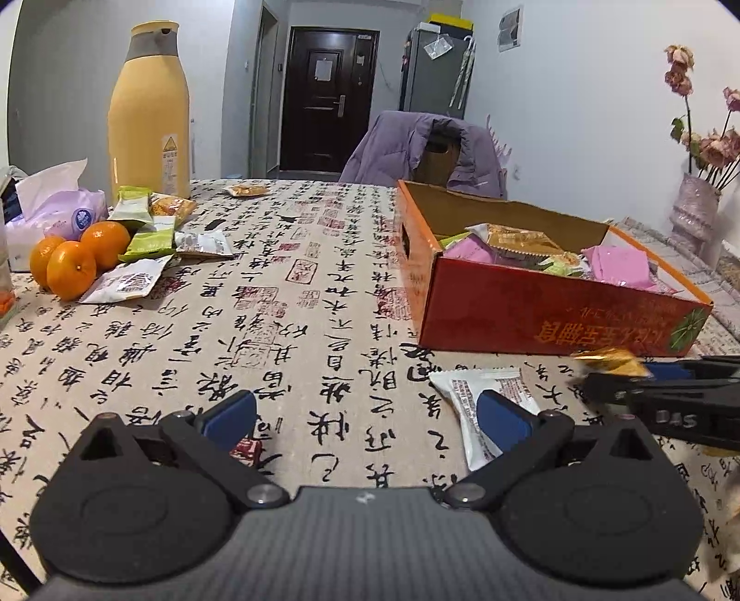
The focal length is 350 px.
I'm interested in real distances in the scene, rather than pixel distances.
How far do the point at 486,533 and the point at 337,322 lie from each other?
21.1 cm

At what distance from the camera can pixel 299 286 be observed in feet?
0.95

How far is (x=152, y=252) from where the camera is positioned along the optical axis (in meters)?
0.28

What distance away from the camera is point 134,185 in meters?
0.40

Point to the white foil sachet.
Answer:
(469, 401)

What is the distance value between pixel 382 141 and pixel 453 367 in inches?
43.08

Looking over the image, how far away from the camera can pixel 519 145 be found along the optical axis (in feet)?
5.79

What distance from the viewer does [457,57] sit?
236.8cm

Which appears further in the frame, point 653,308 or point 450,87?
point 450,87

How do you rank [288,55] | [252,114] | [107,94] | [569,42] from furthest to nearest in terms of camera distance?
[288,55], [252,114], [107,94], [569,42]

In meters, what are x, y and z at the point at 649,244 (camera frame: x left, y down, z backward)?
(-0.702, -0.159, -0.639)

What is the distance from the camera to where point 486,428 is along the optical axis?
0.404 ft

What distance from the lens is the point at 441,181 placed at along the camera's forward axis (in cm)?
118.4

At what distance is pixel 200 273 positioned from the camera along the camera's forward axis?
0.951 ft

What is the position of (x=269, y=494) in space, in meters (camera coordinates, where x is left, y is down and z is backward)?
(0.019, 0.036, -0.058)

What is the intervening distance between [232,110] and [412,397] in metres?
2.98

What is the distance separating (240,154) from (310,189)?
2759 mm

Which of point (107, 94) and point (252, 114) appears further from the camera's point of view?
point (252, 114)
